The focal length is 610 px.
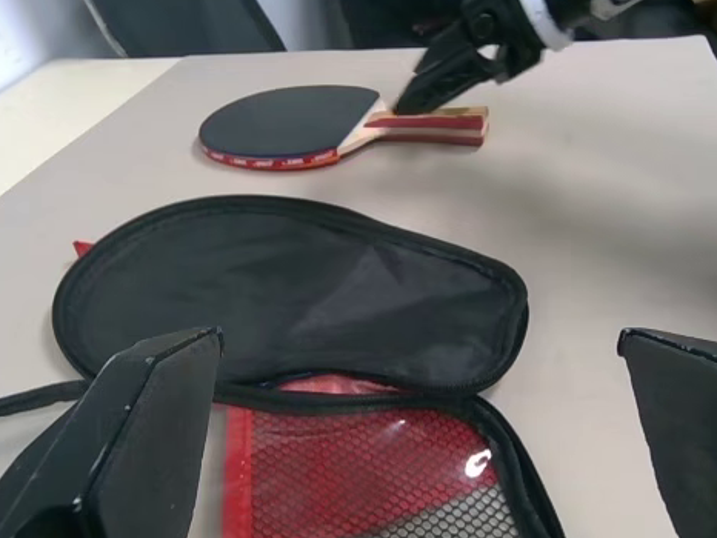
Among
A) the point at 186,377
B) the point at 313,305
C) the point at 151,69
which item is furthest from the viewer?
the point at 151,69

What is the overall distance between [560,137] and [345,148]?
6.53 inches

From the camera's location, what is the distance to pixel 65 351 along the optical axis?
0.330m

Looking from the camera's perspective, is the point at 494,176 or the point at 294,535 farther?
the point at 494,176

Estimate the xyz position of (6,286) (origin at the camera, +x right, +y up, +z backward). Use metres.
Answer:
(-0.234, -0.012, -0.407)

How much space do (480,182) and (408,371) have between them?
0.617ft

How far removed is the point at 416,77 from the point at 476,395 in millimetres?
253

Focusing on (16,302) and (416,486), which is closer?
(416,486)

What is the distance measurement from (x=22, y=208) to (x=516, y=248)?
1.315 ft

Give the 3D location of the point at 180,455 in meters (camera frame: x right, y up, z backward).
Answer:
(-0.024, -0.026, -0.082)

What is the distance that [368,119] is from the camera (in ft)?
1.722

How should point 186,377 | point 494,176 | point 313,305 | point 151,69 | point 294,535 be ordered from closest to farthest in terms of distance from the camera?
1. point 186,377
2. point 294,535
3. point 313,305
4. point 494,176
5. point 151,69

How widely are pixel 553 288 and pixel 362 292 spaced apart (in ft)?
0.336

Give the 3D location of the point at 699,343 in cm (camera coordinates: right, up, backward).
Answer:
(5.0, -1.1, -8.6)

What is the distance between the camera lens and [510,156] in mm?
445

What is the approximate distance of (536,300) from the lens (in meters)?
0.316

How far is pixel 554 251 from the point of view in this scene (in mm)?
347

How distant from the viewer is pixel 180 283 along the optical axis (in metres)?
0.371

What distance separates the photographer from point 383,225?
387 mm

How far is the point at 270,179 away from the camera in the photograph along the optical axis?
48.5 cm

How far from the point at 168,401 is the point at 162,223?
37.5 cm

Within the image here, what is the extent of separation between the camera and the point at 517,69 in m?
0.392

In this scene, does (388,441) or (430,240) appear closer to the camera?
(388,441)
